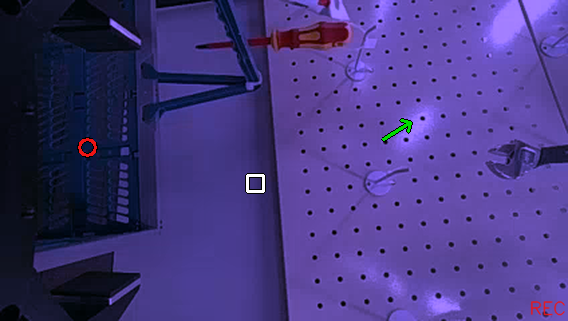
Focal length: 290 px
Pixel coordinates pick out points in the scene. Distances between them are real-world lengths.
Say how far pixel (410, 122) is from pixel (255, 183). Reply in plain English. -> Pixel (255, 183) lies at a distance from pixel (410, 122) of about 243 mm.
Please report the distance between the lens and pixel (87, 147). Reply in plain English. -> Pixel (87, 147) lies at roughly 293 mm from the camera.
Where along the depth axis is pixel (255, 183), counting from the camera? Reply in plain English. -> The depth at pixel (255, 183) is 440 mm.
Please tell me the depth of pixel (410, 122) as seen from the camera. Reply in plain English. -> The distance from the camera to pixel (410, 122) is 412 mm.
